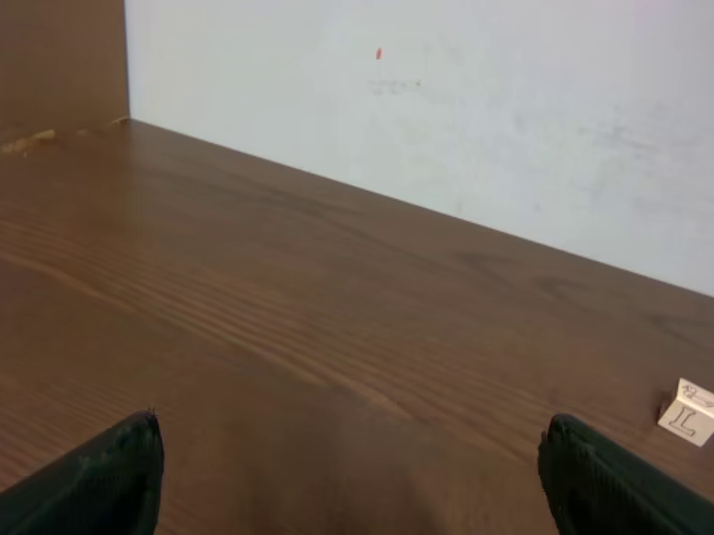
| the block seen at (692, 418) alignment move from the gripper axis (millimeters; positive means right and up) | (242, -174) |
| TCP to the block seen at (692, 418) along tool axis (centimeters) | 18.9 |
